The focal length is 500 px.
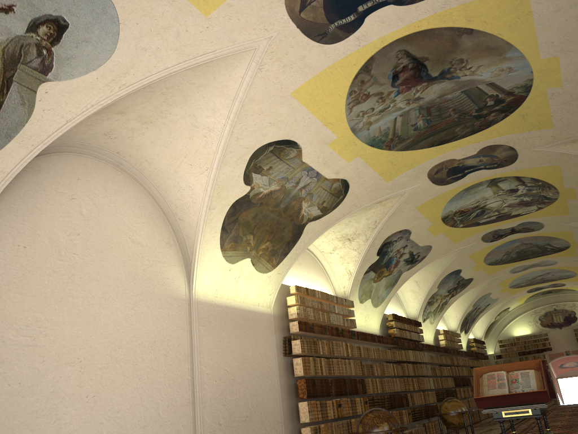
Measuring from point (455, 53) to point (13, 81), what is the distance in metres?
7.42

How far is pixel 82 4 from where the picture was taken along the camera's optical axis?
21.6 feet

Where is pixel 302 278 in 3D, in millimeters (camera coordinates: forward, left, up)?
(15585, -413, -1595)

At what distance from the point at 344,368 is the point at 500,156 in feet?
24.7

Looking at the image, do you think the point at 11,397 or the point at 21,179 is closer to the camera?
the point at 11,397

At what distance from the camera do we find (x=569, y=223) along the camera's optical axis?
1951 cm

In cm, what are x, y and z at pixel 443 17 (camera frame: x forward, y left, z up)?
(840, -259, 352)

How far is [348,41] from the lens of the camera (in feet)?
28.6

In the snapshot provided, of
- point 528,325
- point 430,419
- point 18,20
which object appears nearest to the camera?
point 18,20

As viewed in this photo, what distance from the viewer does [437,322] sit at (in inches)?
1046

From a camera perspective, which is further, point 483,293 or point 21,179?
point 483,293

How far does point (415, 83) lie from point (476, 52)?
4.23ft

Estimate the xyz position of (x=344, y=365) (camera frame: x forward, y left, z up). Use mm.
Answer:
(15062, -1673, -4175)

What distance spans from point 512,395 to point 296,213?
20.8 ft

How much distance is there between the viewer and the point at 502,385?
364 inches

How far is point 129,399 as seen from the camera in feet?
28.6

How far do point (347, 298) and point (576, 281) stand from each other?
21652mm

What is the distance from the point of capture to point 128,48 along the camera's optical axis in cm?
735

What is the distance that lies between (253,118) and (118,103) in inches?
100

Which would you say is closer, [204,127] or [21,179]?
[21,179]

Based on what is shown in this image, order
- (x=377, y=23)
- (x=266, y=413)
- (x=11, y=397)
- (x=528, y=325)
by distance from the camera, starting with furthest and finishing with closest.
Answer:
1. (x=528, y=325)
2. (x=266, y=413)
3. (x=377, y=23)
4. (x=11, y=397)

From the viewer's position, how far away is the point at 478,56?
9426 millimetres

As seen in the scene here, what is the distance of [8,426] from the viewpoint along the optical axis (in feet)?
22.5
